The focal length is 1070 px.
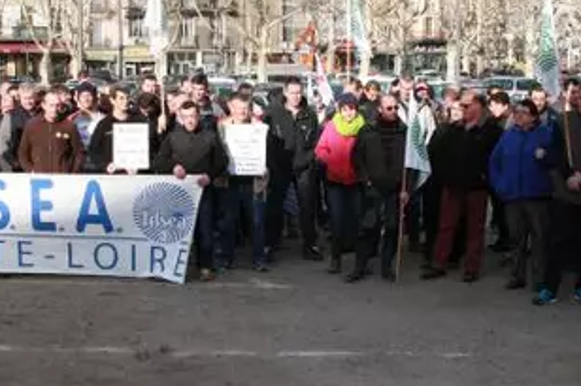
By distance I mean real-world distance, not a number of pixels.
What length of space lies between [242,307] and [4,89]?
5.44 metres

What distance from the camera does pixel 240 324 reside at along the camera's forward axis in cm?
889

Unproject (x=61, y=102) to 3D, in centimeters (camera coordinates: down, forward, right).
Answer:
(-93, 1099, -237)

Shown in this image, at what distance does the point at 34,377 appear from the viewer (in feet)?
23.6

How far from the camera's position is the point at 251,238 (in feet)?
40.0

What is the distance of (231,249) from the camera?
38.0ft

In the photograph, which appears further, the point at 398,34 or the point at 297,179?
the point at 398,34

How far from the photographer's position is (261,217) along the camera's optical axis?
11767 mm

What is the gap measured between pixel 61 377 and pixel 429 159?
5.69 m

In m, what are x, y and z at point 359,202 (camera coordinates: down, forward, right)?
(0.10, 11.56, 0.73)

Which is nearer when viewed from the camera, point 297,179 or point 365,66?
point 297,179

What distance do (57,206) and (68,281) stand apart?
76cm

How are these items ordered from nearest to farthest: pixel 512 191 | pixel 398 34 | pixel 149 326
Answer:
pixel 149 326, pixel 512 191, pixel 398 34

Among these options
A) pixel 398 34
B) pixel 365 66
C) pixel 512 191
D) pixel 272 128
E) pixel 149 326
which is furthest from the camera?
pixel 398 34

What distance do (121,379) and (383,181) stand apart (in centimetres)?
476

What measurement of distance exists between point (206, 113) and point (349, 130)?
5.78 ft

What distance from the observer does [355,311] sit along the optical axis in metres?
9.55

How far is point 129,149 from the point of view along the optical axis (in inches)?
437

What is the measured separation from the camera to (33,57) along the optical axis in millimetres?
76760

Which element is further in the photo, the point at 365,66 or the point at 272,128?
the point at 365,66

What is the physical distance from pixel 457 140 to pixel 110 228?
373 cm

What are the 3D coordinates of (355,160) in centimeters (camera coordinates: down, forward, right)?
(-34, 1127, 68)

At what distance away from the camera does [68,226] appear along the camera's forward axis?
10660 mm
